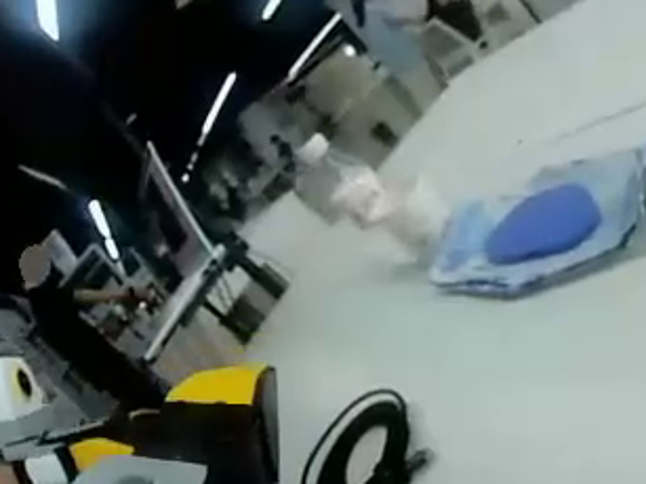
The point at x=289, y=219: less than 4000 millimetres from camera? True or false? True
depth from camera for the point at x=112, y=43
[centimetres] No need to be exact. 343 centimetres
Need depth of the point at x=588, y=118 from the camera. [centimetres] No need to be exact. 39 centimetres
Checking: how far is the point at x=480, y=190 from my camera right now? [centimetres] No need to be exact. 49 centimetres
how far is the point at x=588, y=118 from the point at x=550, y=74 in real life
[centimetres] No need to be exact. 24 centimetres
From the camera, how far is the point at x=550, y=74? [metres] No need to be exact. 0.58 metres
